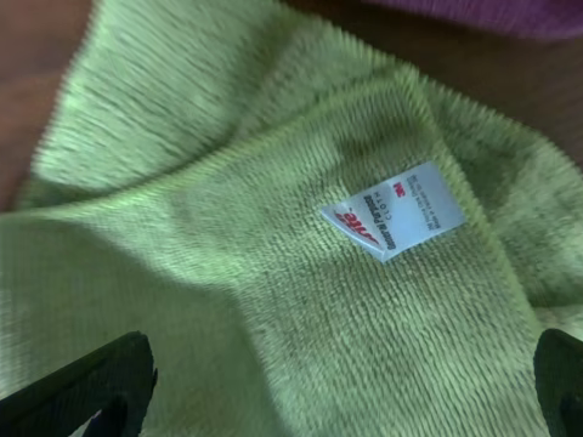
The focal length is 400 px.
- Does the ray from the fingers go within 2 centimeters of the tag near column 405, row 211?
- nope
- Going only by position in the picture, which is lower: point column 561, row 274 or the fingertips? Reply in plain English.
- In the picture, the fingertips appear lower than point column 561, row 274.
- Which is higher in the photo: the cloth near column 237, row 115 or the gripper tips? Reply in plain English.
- The cloth near column 237, row 115 is higher in the photo.
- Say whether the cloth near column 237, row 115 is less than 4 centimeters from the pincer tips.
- nope
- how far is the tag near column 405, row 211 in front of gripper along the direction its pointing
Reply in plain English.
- Along the gripper's pointing direction, the tag near column 405, row 211 lies ahead of the fingertips by 1.2 inches.
